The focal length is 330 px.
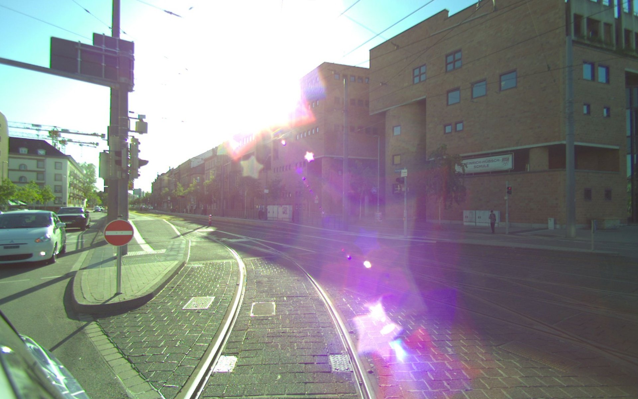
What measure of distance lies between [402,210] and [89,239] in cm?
3019

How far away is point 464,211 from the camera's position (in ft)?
102

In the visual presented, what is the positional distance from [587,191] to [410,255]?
25.0 meters

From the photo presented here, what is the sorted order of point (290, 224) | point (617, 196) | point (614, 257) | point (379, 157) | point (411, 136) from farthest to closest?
point (379, 157), point (411, 136), point (617, 196), point (290, 224), point (614, 257)

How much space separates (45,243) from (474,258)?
12236 millimetres

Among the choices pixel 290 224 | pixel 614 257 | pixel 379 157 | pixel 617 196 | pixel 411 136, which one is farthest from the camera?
pixel 379 157

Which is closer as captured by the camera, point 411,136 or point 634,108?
point 634,108

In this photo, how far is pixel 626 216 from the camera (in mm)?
27134

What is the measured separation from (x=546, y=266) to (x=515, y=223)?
22262 mm

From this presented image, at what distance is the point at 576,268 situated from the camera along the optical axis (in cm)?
801

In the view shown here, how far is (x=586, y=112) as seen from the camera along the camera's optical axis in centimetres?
2601

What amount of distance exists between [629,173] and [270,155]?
5136 cm

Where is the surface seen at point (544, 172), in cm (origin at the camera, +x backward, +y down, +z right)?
(-2609, -198, 1811)

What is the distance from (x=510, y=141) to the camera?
28.2 meters

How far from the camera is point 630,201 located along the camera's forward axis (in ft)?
89.8

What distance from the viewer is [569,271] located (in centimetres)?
770

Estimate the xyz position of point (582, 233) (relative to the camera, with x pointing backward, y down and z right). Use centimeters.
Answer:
(-2120, 218, 1714)

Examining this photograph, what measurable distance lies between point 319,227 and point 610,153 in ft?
83.8

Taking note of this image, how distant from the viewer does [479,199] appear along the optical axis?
99.4ft

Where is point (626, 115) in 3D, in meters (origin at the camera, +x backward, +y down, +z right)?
(-27.45, -6.69, 25.85)

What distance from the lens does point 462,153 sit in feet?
104

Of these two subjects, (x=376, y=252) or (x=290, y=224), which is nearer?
(x=376, y=252)

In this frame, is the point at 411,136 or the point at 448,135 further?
the point at 411,136
